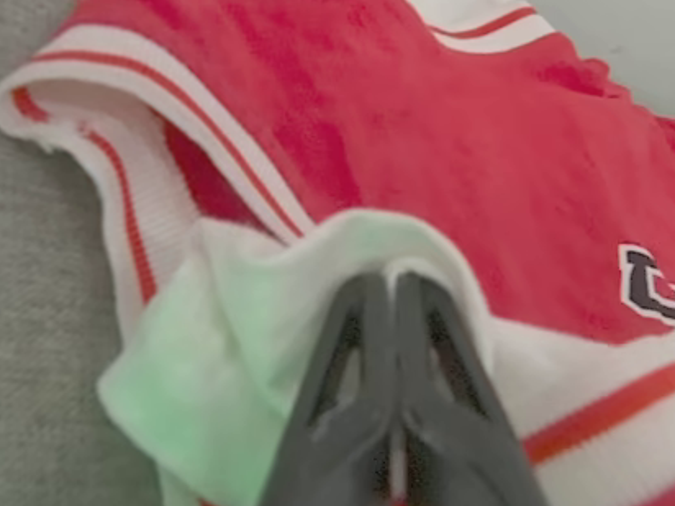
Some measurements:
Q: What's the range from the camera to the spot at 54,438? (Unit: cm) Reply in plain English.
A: The camera sees the spot at 54,438 at a depth of 11.9 centimeters.
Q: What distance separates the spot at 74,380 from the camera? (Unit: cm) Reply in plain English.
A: The depth of the spot at 74,380 is 12.4 centimeters.
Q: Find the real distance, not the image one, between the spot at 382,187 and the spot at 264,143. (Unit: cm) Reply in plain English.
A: A string stretched from the spot at 382,187 to the spot at 264,143 would measure 3.0 centimeters.
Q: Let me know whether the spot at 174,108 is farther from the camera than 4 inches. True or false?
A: true
